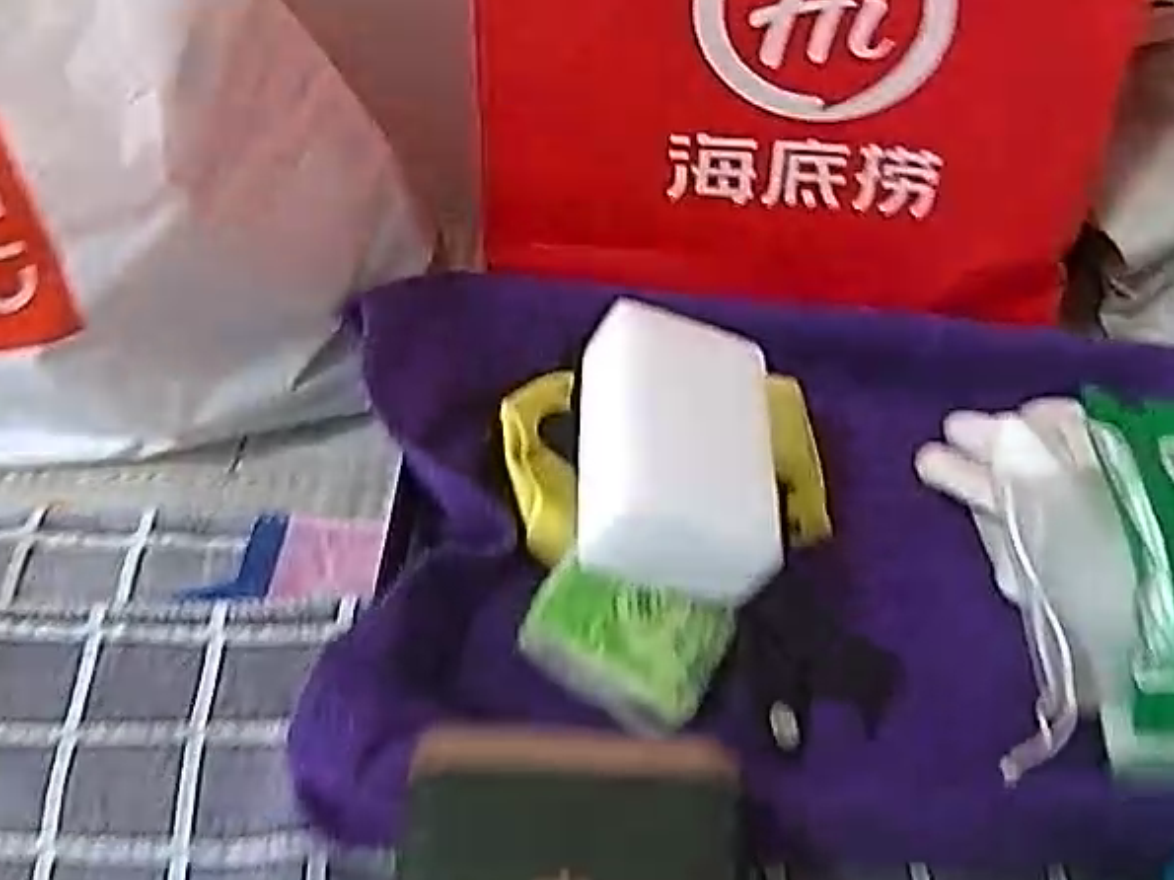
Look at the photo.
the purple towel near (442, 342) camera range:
40.9cm.
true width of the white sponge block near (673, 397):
5.5cm.
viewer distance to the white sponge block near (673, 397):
33.8cm.
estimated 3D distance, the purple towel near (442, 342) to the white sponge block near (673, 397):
11.1cm.
